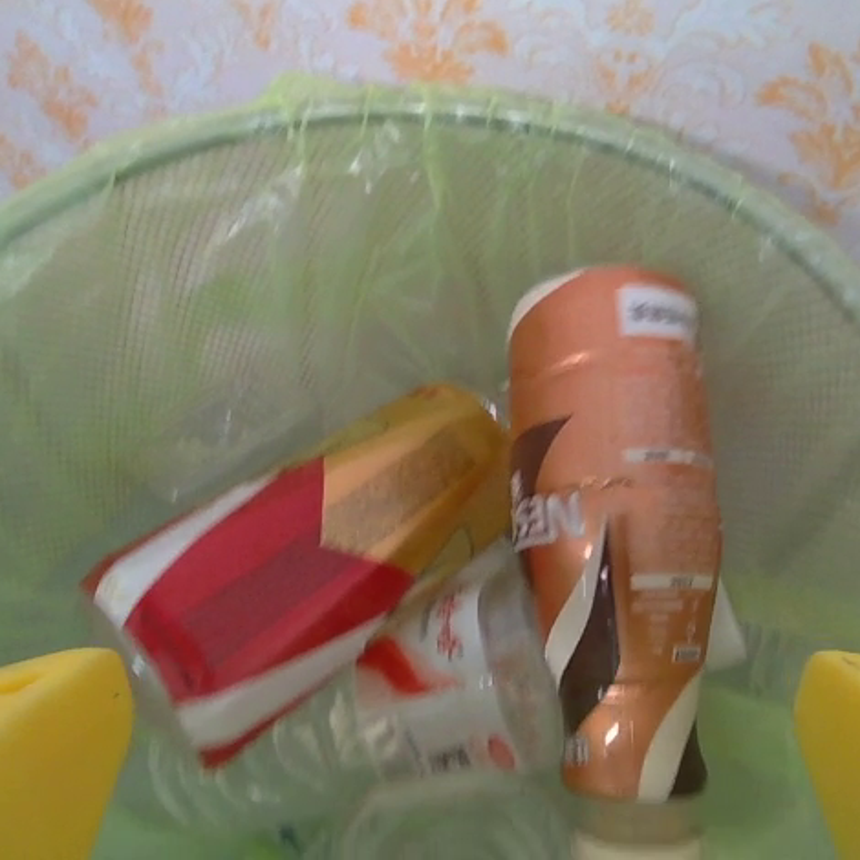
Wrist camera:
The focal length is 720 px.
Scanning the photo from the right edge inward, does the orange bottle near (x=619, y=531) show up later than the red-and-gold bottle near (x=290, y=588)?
no
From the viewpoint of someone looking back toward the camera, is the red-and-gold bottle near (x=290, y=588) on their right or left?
right
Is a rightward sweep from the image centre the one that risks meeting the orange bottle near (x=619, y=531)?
yes
